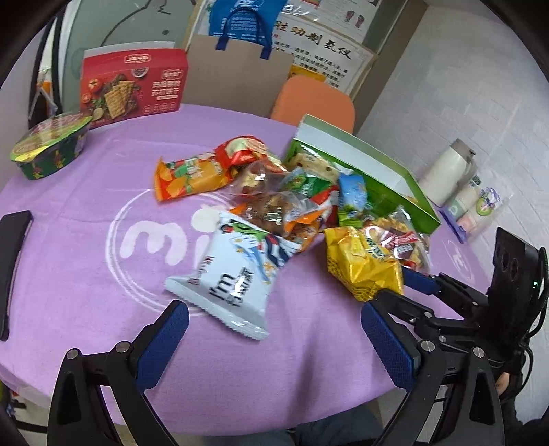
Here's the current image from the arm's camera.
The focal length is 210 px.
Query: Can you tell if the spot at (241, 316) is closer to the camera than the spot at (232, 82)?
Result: Yes
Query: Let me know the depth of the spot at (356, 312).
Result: 19.0 cm
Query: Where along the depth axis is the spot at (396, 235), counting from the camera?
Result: 23.2 cm
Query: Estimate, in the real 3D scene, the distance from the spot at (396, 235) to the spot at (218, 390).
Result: 24.7 cm
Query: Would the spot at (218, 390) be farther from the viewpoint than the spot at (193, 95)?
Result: No
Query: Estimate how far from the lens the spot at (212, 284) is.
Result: 13.0 cm
